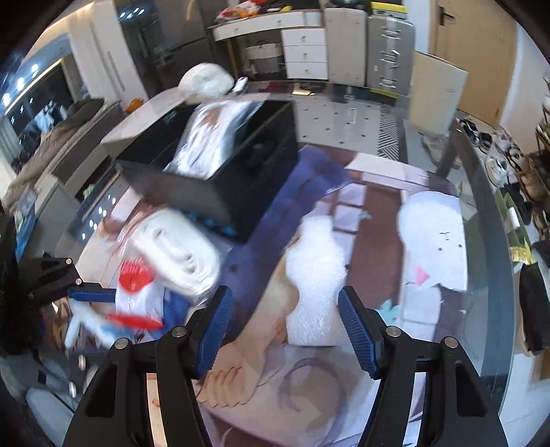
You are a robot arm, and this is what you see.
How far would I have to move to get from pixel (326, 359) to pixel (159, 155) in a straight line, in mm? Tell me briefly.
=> Straight-line distance, pixel (326, 359) to pixel (159, 155): 285mm.
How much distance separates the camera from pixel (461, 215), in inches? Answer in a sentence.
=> From the viewpoint of this photo, pixel (461, 215) is 6.4in away.
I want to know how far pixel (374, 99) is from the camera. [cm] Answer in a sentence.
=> Pixel (374, 99) has a depth from the camera of 124.6cm.
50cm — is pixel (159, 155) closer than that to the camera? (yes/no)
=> Yes.
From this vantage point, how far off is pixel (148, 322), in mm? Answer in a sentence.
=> Pixel (148, 322) appears at a camera distance of 131mm.
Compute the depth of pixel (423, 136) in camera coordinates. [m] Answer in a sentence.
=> Pixel (423, 136) lies at roughly 0.938m from the camera.
